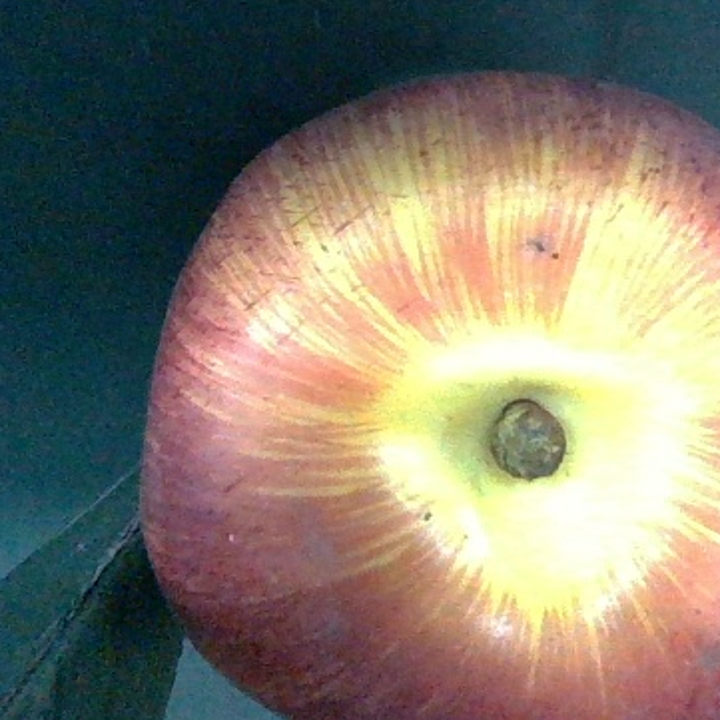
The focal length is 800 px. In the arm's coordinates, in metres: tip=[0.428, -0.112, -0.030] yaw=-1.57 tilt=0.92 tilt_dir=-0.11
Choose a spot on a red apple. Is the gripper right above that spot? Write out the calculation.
Red apple: pixel (525, 425)
Where the gripper would land: (503, 457)
Offset right in the image ≈ -0.006 m (as if seen from straight overhead; perspective puts the point's pixel right of the landing spot)
Offset up in the image ≈ -0.004 m
Image right, in the arm's axes = (cos(yaw), sin(yaw)) = (cos(-1.57), sin(-1.57)) = (0.001, -1.000)
Image up, in the arm's axes = (-sin(yaw), cos(yaw)) = (1.000, 0.001)
Move = offset right · image right + offset up · image up = -0.006 · (0.001, -1.000) + (-0.004) · (1.000, 0.001) = (-0.004, 0.006) m
Goal = tip + move = (0.428, -0.112) + (-0.004, 0.006) = (0.424, -0.106) m
Length of the move = √((-0.004)² + 0.006²) = 0.007 m
Lined up (within 0.02 m)? 0.007 < 0.02, so yes
